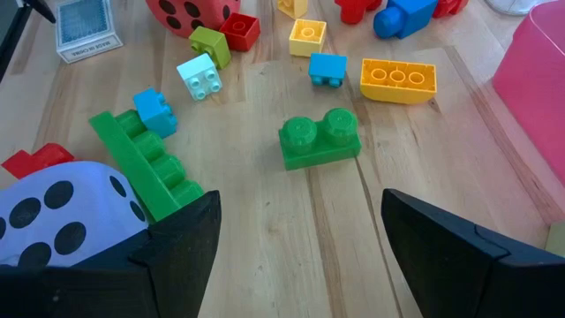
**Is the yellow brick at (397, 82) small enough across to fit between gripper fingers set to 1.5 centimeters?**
No.

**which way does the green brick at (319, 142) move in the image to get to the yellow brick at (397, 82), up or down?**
Up.

